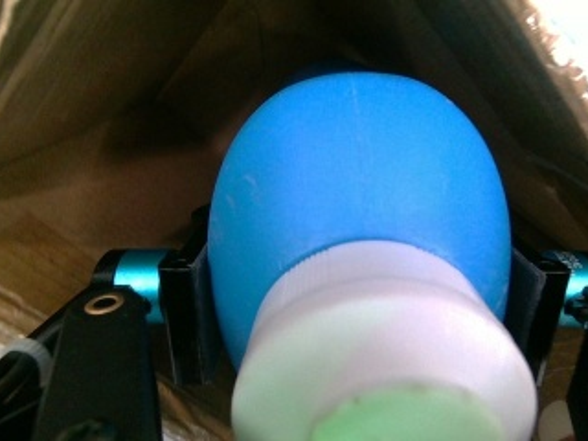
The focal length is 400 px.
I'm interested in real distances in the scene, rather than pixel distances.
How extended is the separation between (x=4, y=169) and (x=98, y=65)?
0.03 meters

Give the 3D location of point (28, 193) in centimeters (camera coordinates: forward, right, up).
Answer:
(9.5, -6.2, 0.6)

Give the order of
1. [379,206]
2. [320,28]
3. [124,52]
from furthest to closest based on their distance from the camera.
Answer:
[320,28]
[124,52]
[379,206]

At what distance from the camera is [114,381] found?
58 mm

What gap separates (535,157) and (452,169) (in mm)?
29

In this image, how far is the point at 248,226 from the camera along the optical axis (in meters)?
0.08

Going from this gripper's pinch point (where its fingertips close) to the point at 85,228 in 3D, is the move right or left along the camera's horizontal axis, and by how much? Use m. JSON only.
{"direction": "left", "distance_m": 0.064}

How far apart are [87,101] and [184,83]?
0.10 meters

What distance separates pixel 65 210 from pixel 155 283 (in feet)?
0.12

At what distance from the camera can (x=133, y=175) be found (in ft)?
0.45

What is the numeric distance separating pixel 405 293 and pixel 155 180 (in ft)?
0.38

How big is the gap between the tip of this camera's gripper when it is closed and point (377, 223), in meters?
0.04

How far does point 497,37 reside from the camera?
62mm

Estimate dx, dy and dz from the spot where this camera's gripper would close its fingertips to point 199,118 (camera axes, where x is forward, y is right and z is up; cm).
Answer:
(10.5, -6.6, 6.2)

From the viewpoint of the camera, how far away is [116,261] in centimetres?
8.1

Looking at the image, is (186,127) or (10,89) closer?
(10,89)

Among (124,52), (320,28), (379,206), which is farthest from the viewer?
(320,28)

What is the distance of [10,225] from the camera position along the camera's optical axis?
3.37 inches

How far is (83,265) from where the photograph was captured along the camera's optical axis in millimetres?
79

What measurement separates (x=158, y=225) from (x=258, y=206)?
2.19 inches

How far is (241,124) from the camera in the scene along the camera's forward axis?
8.60 inches

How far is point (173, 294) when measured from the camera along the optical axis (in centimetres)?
8.1

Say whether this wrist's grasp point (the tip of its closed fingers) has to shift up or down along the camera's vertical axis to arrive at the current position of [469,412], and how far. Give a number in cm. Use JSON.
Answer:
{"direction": "down", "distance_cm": 1.8}

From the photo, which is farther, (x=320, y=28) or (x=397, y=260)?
(x=320, y=28)

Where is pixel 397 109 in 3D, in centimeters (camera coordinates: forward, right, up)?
(7.9, 2.1, 2.2)

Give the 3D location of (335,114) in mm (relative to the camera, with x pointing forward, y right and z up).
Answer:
(79, 8, 21)

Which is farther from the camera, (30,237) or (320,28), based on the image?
(320,28)
